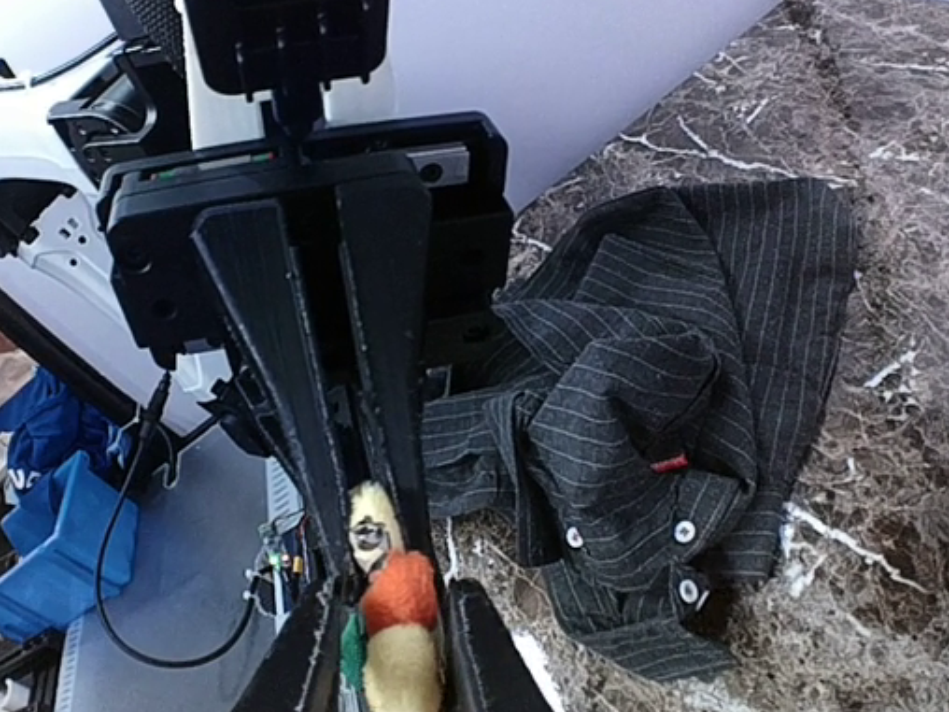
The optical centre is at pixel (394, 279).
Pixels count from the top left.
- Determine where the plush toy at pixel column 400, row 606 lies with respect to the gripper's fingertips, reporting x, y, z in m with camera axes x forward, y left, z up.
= [-0.006, -0.001, 0.003]
